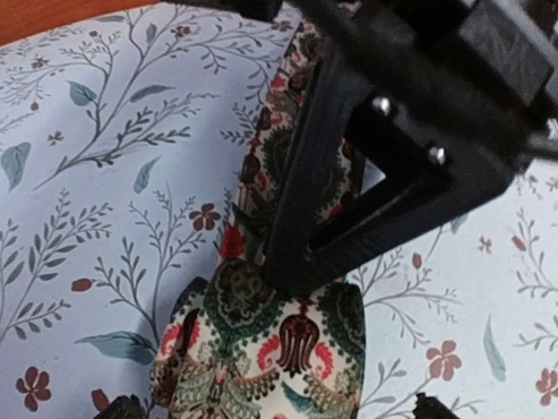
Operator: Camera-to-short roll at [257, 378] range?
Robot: Roughly 9.2 centimeters.
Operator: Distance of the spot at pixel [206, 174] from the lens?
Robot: Roughly 18.5 centimeters.
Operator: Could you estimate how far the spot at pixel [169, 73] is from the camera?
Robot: Roughly 22.7 centimeters.
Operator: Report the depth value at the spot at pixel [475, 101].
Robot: Roughly 9.4 centimeters.
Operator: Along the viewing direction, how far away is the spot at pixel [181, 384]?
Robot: Roughly 9.0 centimeters.
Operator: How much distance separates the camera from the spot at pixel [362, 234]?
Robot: Roughly 11.6 centimeters.
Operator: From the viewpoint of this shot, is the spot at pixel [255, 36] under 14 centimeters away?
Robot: No.
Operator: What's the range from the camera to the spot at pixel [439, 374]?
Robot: Roughly 14.3 centimeters.
